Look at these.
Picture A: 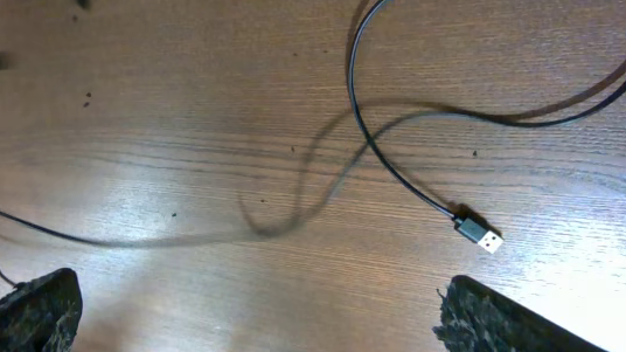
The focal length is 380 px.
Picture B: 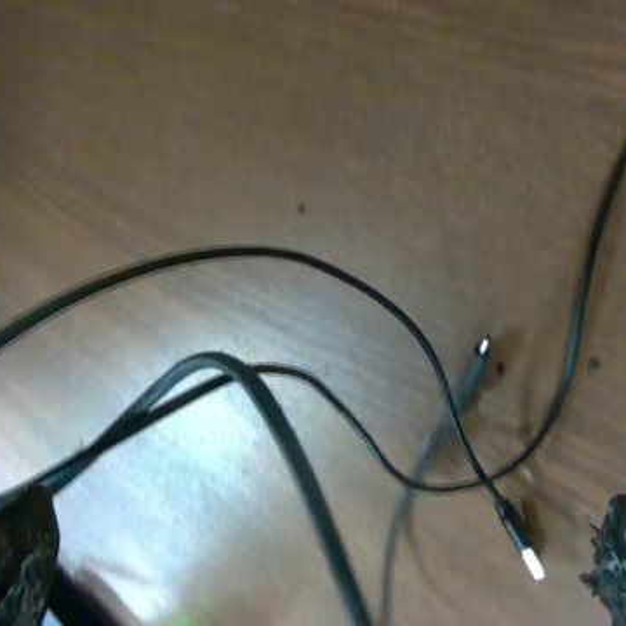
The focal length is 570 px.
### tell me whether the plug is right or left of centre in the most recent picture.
Right

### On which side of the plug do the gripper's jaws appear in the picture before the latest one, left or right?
Left

